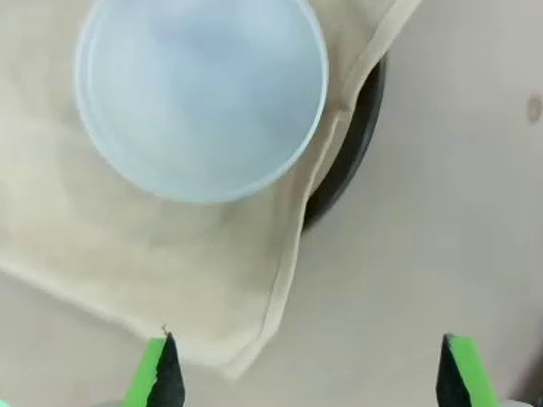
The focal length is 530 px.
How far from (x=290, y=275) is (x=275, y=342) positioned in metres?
0.07

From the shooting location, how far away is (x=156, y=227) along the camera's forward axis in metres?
0.31

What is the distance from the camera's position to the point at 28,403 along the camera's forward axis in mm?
373

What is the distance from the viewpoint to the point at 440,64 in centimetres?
26.8

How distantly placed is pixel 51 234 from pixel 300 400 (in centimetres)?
19.6

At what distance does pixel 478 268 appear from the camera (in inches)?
11.91

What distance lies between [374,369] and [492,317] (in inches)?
3.33

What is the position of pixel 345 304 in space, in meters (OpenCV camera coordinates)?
(0.045, 0.062, 0.318)

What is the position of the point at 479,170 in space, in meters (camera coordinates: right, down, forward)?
(0.118, -0.019, 0.284)

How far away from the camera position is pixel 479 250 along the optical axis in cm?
29.9

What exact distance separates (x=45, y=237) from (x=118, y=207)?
51mm

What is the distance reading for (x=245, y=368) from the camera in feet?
1.11

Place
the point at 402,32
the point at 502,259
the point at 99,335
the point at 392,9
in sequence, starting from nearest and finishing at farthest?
the point at 392,9, the point at 402,32, the point at 502,259, the point at 99,335

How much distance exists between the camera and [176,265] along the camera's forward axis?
1.021ft

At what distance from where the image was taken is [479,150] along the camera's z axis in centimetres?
28.0

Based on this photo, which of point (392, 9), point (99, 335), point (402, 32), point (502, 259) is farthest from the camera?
point (99, 335)

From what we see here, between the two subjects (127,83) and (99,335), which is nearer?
(127,83)

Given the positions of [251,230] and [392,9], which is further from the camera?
[251,230]

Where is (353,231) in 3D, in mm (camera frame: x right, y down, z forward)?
(47, 16, 302)

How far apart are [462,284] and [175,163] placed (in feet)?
0.61

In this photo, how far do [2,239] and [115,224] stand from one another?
0.252 feet

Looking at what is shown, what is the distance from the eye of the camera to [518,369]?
32.4 centimetres

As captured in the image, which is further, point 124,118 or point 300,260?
point 300,260
